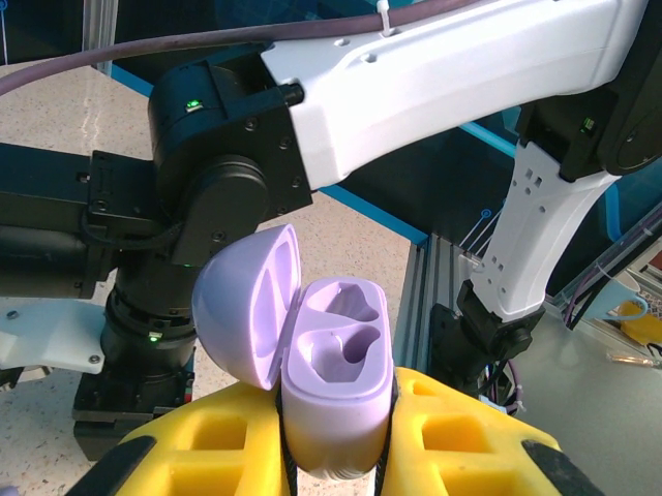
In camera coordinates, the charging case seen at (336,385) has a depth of 2.7 in.
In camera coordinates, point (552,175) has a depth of 11.4 in.
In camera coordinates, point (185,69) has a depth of 7.4 in.
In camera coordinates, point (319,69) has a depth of 6.7 in.
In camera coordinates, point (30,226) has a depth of 6.8 in.
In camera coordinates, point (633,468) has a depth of 21.1 in.
